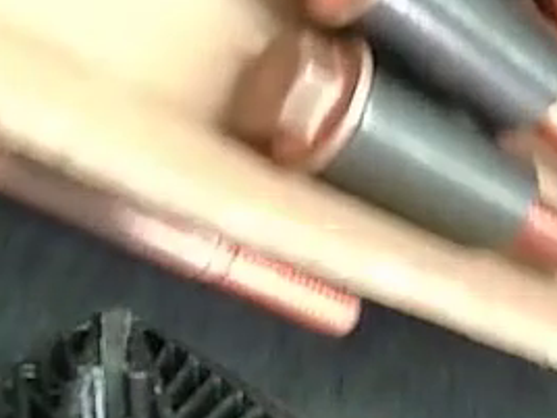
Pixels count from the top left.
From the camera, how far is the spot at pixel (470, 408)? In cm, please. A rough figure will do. The camera is 18 centimeters from the spot at pixel (470, 408).
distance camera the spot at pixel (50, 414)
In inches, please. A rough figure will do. Looks like 4 inches.
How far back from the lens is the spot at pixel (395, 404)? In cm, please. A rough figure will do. It's about 18 centimeters away.
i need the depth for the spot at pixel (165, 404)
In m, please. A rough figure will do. That's 0.11 meters.
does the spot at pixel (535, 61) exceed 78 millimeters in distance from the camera Yes.
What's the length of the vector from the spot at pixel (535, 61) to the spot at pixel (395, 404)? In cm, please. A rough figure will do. About 7 centimeters, straight-line.
